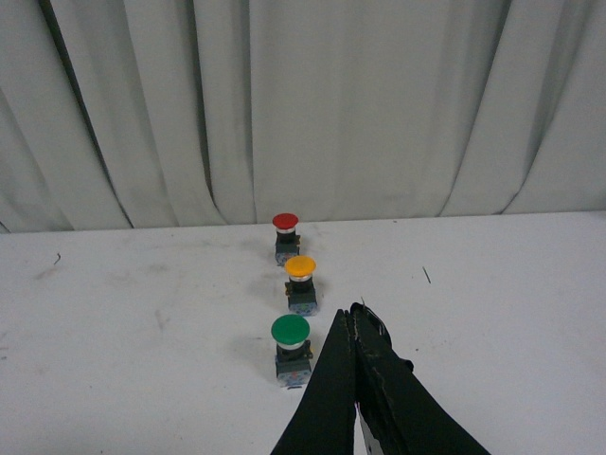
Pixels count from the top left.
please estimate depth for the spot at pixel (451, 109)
Looks like 22.5 in.

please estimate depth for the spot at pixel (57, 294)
Looks like 21.4 in.

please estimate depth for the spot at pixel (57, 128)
Looks like 22.2 in.

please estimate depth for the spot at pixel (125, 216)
Looks like 26.5 in.

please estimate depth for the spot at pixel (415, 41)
Looks like 20.1 in.

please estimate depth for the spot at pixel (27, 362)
Looks like 17.3 in.

